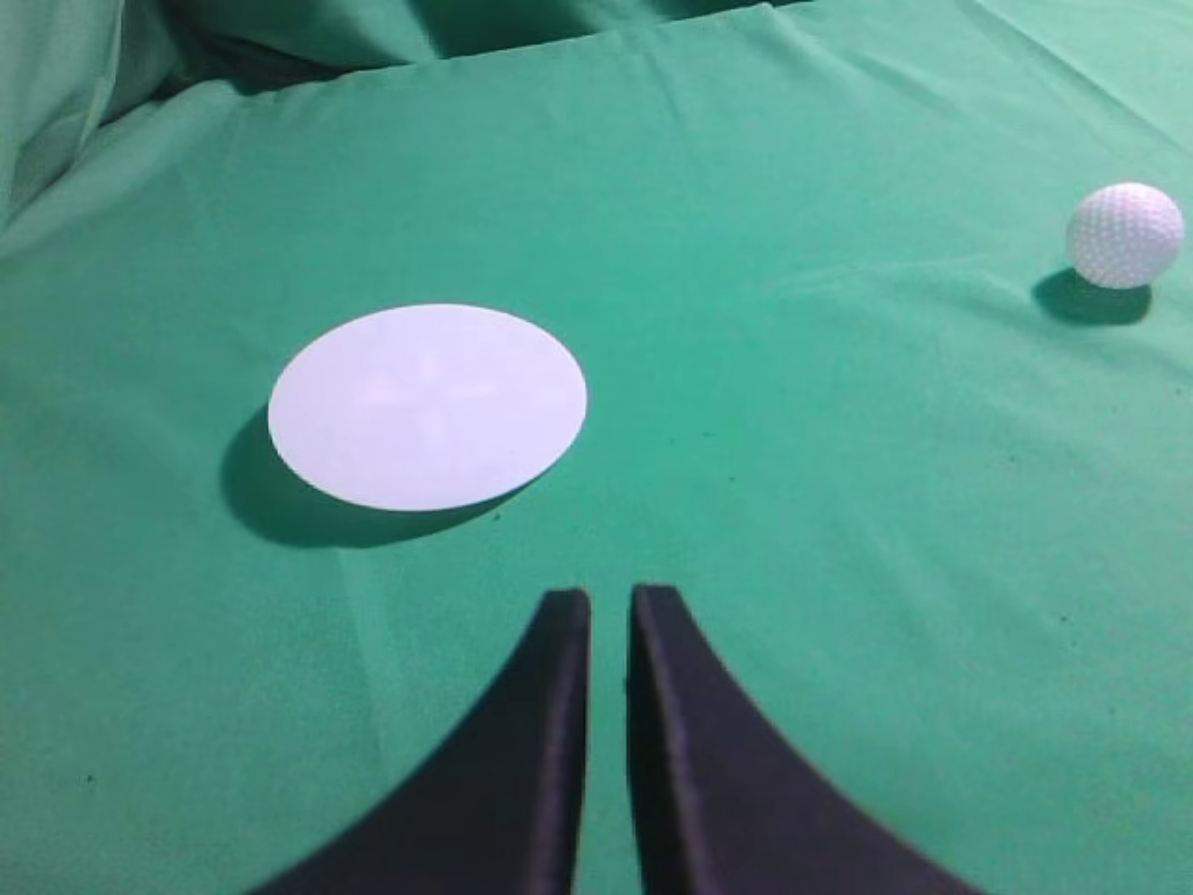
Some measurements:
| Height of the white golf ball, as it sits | 0.040 metres |
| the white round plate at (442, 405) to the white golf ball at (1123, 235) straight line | 0.261 metres |
